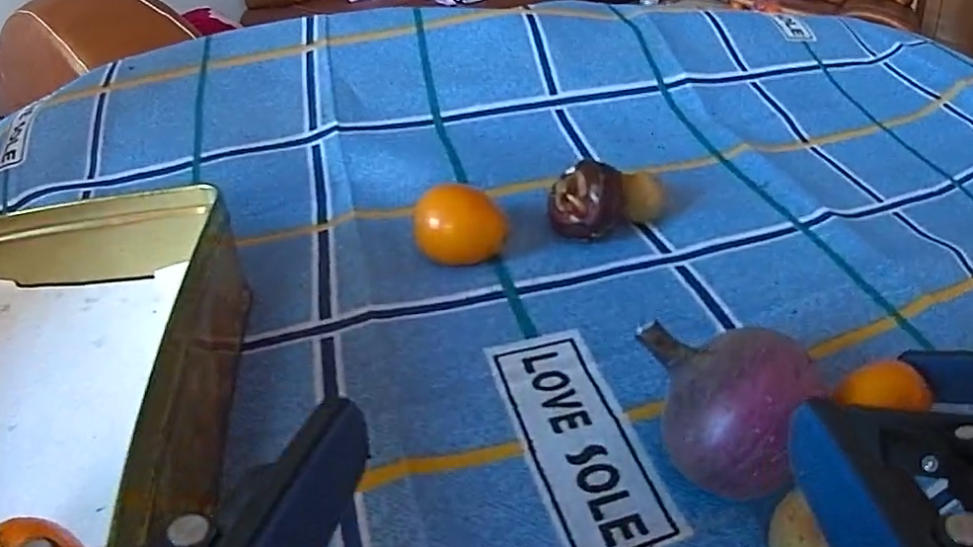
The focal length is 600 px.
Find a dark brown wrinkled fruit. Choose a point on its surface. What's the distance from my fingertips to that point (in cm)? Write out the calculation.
Where the fingertips would meet: pixel (573, 400), depth ≈ 13.1 cm
Dark brown wrinkled fruit: pixel (589, 194), depth ≈ 27.6 cm
Ahead = object depth - fingertip depth = 27.6 - 13.1 = 14.5 cm
Right of the fingertips ≈ 0.7 cm
Down from the fingertips ≈ -5.7 cm
Straight-line distance = √(ahead² + right² + down²) = √(14.5² + 0.7² + (-5.7)²) = 15.6 cm
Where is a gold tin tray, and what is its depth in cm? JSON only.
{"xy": [117, 238], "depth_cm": 21.7}
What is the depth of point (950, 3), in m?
3.337
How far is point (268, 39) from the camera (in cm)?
36.4
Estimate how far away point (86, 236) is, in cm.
21.1
